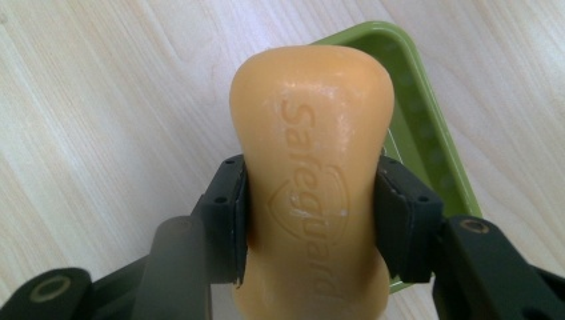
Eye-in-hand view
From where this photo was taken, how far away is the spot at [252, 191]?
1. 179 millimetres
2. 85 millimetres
2
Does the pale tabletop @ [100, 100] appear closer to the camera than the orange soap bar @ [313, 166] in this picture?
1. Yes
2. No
2
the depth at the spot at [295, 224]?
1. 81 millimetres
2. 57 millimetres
1
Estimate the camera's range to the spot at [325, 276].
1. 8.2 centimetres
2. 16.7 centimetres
1
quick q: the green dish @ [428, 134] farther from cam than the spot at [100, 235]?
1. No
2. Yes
1
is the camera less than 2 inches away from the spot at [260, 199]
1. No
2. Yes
1
